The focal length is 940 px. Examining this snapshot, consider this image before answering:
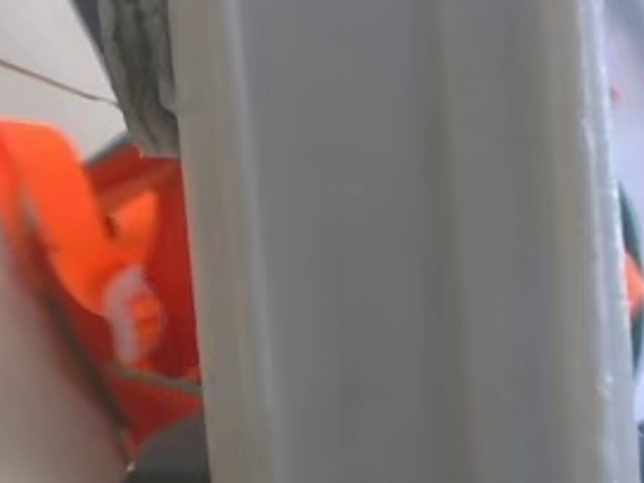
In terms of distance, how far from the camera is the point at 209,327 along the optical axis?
0.06 meters

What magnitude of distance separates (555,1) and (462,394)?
2.6cm

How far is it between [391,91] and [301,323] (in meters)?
0.02

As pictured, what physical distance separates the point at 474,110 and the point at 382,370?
0.02m

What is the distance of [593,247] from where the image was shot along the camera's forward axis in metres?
0.06

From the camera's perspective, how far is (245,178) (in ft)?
0.20

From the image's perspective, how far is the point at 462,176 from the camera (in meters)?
0.06

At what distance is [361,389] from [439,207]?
1.3 cm

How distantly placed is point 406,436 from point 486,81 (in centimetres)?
2.3

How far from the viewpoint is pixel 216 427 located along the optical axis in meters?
0.06

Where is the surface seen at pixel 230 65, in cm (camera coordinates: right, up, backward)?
(-0.6, 1.1, -6.3)

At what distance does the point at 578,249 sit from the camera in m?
0.06

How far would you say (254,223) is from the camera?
0.199ft

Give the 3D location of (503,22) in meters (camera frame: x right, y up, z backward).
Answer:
(0.011, 0.014, -0.062)

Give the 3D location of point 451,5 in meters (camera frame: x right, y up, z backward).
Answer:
(0.008, 0.015, -0.063)

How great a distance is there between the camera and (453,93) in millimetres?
62

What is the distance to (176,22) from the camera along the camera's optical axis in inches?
2.61
